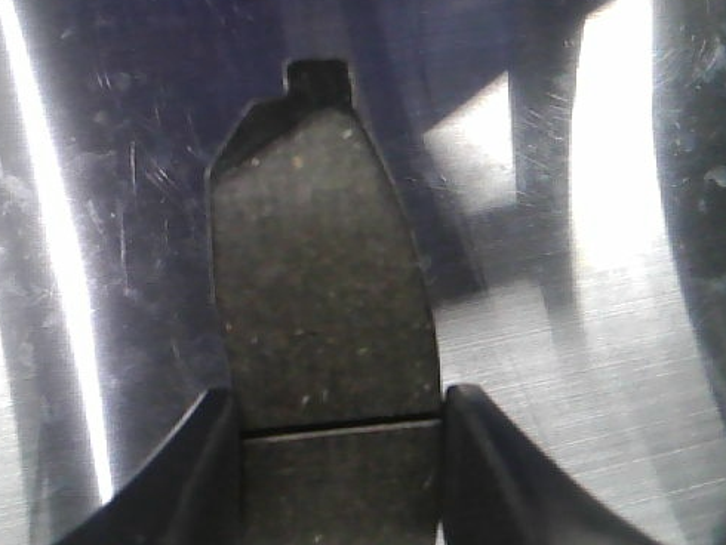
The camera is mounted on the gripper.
Pixel column 261, row 430 is how far from the camera? Tell me briefly.
117 mm from the camera.

How far from the camera would you say pixel column 554, row 154 is? Tell me briefly.
Looks like 305 mm.

Estimate depth: pixel column 532, row 259. Tell me briefly.
Somewhere near 294 mm.

How far off is pixel column 525, row 243 from whoever took this picture? Answer in a sentence.
That's 295 mm.

From the camera, how far is pixel column 661, row 43? Tell me briefly.
322 mm.

I need the actual distance from pixel column 554, row 154 to pixel column 532, row 259, not the on-screen one. Tell me briefly.
Around 47 mm, point to point.

